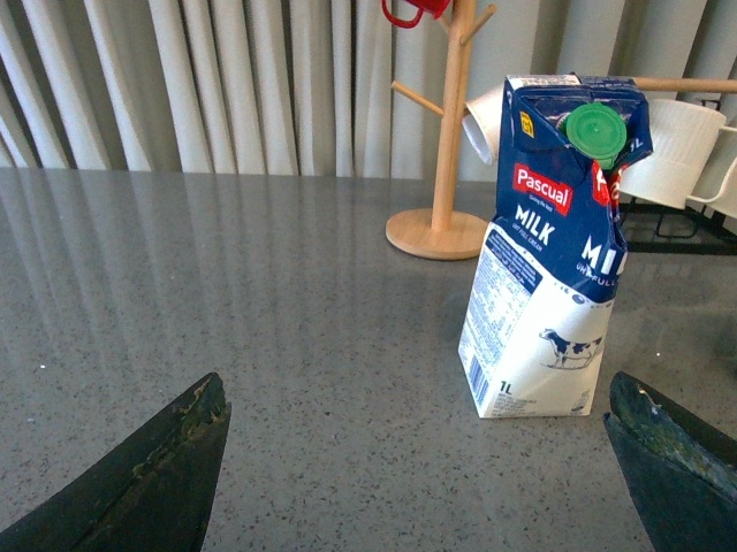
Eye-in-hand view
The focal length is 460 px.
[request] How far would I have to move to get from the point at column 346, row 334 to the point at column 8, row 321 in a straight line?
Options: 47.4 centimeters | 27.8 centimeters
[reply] 27.8 centimeters
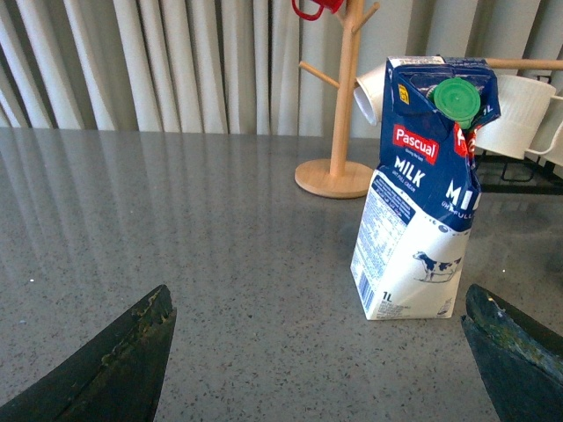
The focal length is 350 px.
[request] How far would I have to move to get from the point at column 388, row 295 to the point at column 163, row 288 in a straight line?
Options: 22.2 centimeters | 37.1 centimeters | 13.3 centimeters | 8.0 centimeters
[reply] 22.2 centimeters
